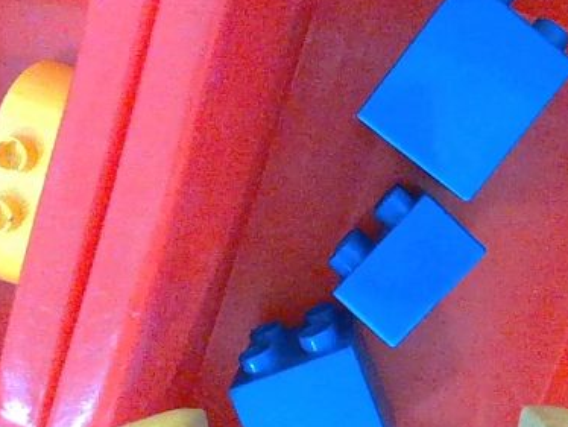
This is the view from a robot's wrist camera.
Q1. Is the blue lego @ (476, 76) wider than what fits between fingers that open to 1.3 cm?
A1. Yes.

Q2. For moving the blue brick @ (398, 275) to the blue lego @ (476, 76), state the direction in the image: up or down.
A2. Up.

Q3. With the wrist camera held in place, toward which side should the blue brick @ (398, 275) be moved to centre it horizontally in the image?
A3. Left.

